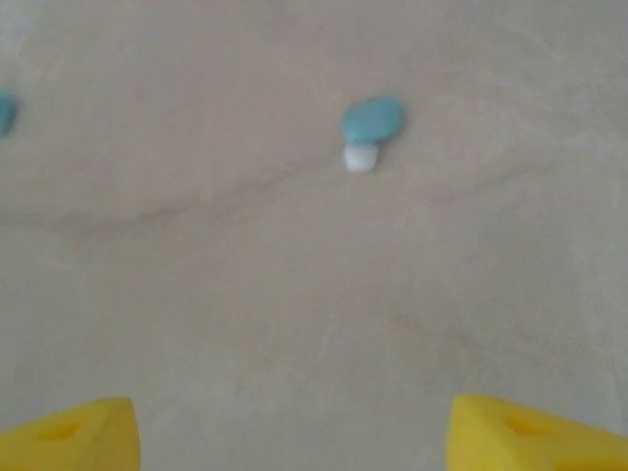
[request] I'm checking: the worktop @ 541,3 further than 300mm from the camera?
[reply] Nope
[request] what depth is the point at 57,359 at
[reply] 26.6cm
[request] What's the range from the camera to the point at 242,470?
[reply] 24.0cm
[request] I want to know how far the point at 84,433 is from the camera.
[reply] 7.8cm
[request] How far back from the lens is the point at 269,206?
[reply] 23.7cm
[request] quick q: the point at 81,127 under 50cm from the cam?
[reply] Yep
